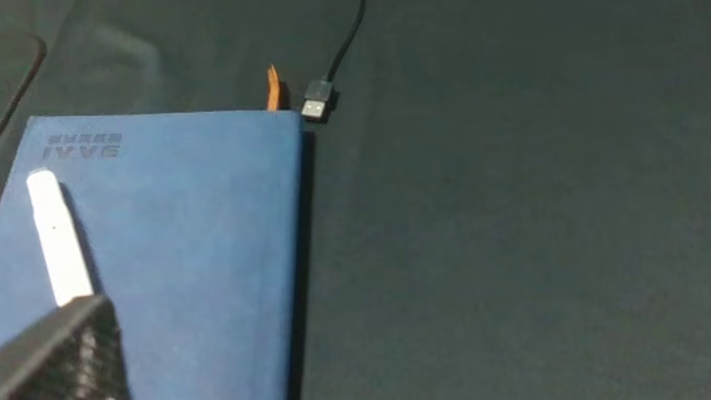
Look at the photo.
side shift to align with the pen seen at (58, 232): Left 0.169 m.
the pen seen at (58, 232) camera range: 0.394 m.
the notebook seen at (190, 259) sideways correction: Left 0.103 m.
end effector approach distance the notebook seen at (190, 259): 0.236 m.
